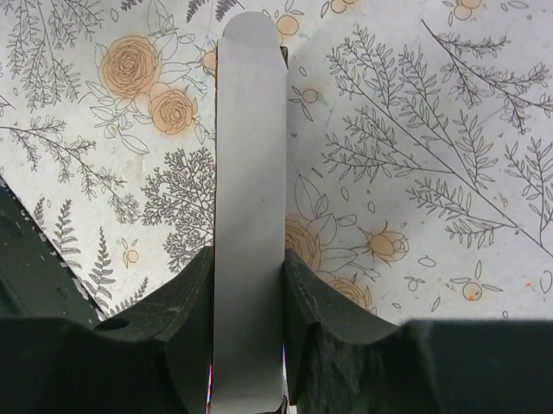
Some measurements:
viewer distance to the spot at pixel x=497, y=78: 7.7 inches
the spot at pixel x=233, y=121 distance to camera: 4.8 inches
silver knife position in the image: silver knife not visible
